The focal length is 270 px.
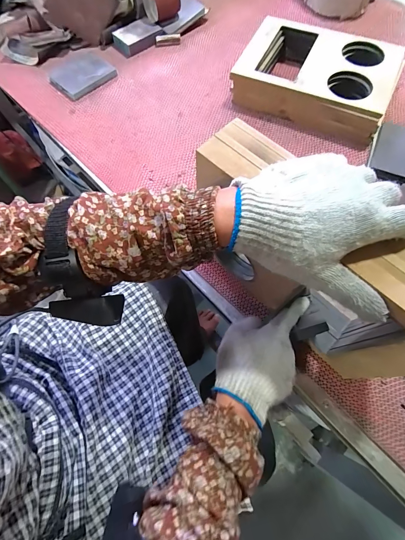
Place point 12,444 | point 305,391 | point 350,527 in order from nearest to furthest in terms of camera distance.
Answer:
point 12,444 → point 305,391 → point 350,527

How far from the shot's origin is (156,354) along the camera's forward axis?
46.6 cm

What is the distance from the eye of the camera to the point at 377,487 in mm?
531

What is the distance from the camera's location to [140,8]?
0.617 m

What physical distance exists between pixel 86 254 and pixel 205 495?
231 mm

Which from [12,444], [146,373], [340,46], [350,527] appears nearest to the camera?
[12,444]

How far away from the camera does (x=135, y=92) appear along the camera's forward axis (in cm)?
57.1

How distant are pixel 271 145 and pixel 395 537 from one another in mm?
1136

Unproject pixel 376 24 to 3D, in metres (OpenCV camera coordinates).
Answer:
(0.408, -0.578, 0.650)

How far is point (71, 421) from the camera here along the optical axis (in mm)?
410

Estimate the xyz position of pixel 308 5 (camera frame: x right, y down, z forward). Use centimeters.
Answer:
(26.0, -65.2, 67.4)

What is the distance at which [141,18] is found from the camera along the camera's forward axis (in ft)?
2.085

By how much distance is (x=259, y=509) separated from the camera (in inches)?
39.72

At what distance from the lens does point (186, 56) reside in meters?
0.618

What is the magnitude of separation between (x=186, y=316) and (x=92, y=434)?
0.397 metres

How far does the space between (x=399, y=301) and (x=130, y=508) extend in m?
0.316

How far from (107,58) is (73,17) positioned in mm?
101

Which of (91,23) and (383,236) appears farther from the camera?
(91,23)

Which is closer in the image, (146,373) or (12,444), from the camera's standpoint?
(12,444)

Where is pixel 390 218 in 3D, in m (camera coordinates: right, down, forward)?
(0.138, -0.038, 0.206)

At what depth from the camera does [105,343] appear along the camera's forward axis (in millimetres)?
467

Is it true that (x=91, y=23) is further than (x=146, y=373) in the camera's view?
Yes

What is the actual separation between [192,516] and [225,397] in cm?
9.6
